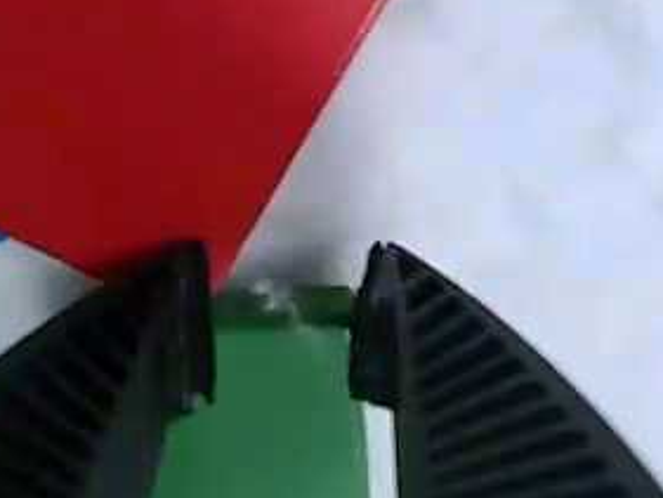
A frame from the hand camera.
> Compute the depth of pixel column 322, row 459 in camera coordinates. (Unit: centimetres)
13.1 cm, roughly.
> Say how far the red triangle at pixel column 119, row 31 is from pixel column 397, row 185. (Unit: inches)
It comes to 1.5 in.
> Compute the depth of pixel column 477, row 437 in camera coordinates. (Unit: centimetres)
It's about 10.0 cm away.
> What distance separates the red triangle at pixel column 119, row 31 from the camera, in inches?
Maybe 4.5 in.
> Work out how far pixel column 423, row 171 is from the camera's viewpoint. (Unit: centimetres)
13.0 cm, roughly.
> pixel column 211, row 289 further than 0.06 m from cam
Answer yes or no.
Yes.
